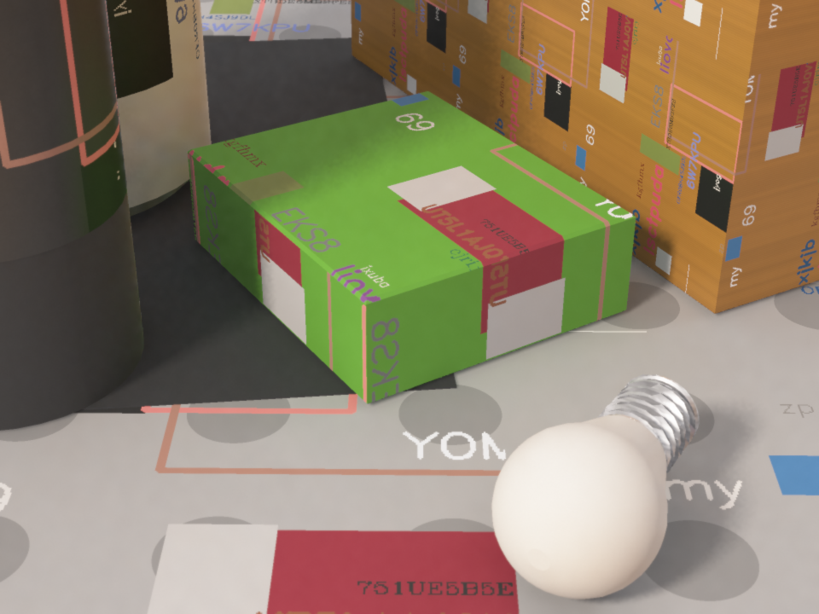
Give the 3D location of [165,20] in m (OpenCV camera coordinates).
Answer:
(-0.062, -0.073, 0.350)

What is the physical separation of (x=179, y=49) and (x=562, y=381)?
136mm

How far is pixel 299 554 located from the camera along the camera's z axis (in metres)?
0.258

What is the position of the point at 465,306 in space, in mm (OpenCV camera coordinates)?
(12, 0, 300)

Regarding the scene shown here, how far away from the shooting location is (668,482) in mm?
277

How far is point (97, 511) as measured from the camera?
0.268 metres

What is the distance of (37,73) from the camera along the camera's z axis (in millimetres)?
256

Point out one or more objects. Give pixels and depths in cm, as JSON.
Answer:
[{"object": "box", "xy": [409, 240], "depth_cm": 30.6}]

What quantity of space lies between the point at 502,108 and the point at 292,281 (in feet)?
0.355

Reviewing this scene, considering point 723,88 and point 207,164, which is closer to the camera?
point 723,88

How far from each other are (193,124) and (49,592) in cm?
16.1

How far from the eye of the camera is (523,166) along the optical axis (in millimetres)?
338

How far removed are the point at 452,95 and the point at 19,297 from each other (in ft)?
0.588

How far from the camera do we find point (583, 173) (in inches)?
14.32

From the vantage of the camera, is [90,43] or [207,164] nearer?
[90,43]

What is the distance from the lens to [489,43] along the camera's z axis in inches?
15.33

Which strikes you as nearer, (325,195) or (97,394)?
(97,394)

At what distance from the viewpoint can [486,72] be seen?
39.5 cm
